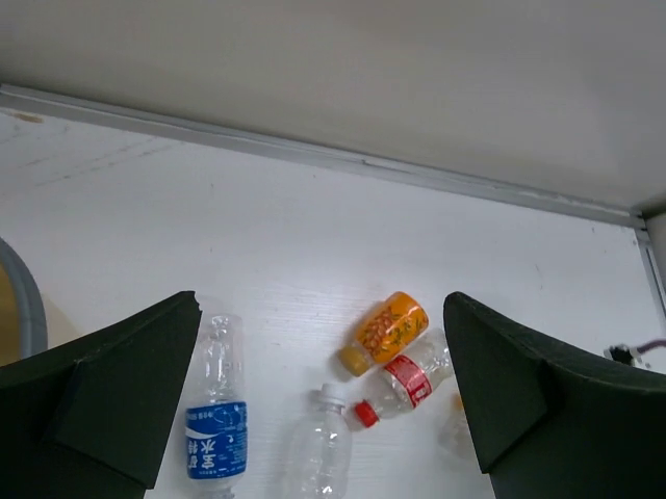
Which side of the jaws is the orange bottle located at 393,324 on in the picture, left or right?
right

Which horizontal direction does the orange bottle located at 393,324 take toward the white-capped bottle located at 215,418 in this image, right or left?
left

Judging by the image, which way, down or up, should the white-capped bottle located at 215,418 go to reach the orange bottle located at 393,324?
up

